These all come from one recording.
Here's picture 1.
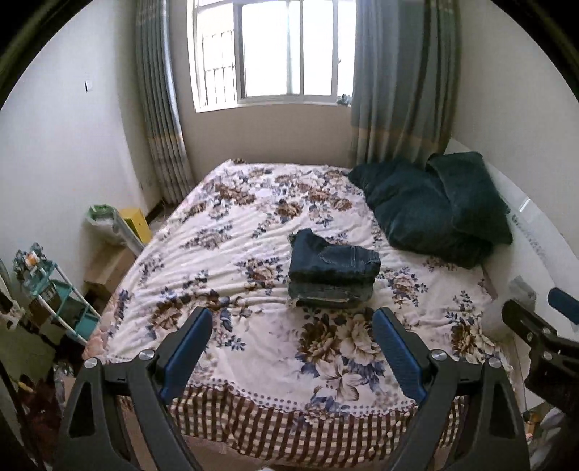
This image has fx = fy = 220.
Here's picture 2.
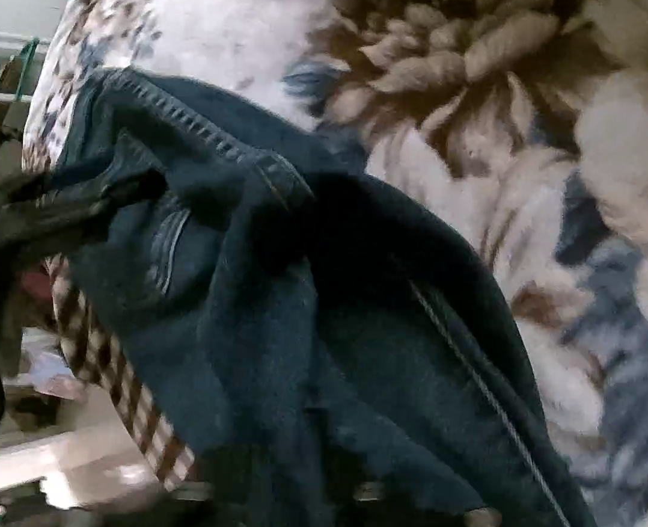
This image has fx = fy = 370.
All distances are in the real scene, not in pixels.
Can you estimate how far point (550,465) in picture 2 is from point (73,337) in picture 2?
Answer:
Approximately 0.450 m
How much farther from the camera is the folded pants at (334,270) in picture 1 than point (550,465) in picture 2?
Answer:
0.559 m
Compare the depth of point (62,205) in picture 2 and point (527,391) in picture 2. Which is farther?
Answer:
Point (62,205) in picture 2
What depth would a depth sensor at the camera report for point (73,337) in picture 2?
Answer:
Approximately 0.346 m
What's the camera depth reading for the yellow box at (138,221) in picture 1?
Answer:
Approximately 1.484 m
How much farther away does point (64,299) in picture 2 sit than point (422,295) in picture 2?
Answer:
Approximately 0.194 m
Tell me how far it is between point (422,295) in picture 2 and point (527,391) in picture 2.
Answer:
Approximately 0.062 m
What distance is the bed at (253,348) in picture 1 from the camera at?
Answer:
Approximately 0.624 m
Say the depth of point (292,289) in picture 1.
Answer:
Approximately 0.690 m
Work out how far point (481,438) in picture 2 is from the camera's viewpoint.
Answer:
Approximately 0.125 m
